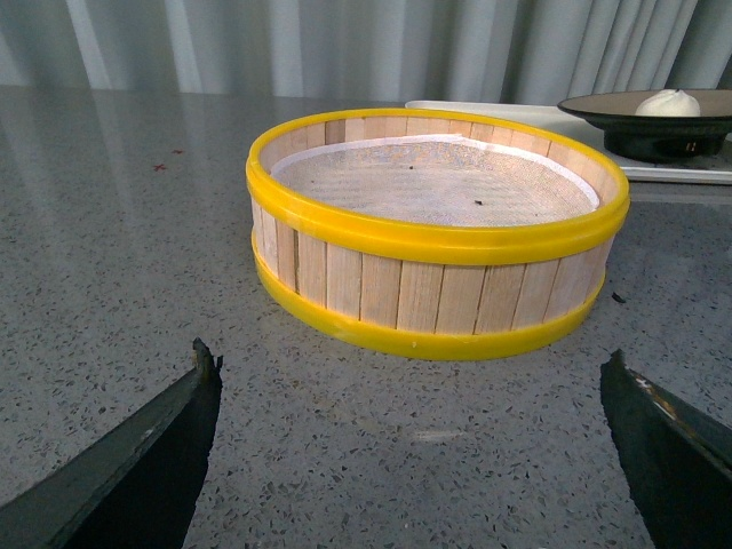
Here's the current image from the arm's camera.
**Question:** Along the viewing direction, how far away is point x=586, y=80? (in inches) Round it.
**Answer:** 27

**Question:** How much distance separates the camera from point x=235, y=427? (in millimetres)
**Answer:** 176

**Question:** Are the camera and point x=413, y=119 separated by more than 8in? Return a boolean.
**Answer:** true

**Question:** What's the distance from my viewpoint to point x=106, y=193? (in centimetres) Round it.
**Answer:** 36

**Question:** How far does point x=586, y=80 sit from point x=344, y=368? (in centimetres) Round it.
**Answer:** 69

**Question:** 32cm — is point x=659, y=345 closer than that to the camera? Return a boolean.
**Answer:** true

